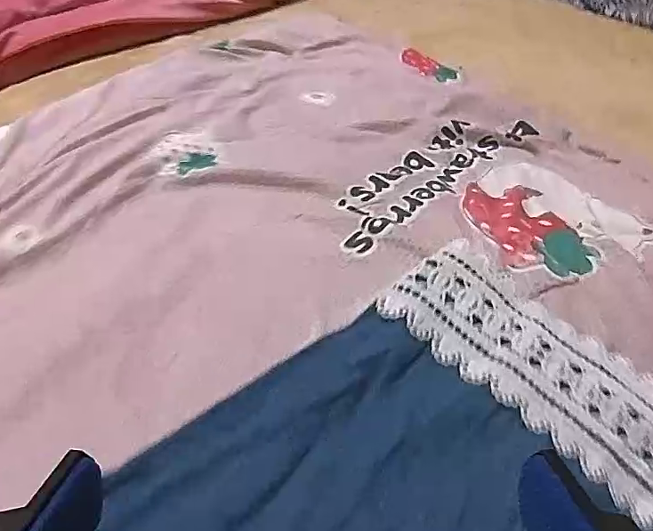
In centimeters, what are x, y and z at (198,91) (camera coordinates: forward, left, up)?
(52.2, 12.6, 17.7)

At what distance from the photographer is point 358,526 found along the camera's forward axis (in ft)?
0.667

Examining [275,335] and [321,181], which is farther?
[321,181]

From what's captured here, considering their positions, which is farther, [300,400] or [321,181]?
[321,181]

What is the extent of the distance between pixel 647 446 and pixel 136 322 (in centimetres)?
28.5

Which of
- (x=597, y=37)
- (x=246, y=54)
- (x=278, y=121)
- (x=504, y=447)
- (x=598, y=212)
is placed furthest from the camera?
(x=597, y=37)

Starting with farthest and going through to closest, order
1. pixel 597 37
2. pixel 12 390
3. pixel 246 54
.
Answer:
pixel 597 37, pixel 246 54, pixel 12 390

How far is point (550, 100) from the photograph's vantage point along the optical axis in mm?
548

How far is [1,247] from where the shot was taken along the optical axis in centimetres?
34.2

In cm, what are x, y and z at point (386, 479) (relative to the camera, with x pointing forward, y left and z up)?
(22.0, -2.6, -9.1)

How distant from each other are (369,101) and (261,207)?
0.610 ft

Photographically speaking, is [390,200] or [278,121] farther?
[278,121]

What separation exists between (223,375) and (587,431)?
187mm

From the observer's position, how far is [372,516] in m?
0.207

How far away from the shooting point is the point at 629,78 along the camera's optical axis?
0.643 m

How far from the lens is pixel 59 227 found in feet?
1.185

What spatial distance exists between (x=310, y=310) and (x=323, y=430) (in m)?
0.088

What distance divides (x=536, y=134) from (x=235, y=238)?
0.297 metres

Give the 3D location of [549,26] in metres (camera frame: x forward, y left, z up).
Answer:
(0.819, -0.379, 0.413)

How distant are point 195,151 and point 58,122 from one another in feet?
0.528

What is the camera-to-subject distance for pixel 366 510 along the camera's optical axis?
209 mm

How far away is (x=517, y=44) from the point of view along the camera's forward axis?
71.6 centimetres

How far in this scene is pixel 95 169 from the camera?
1.336 ft
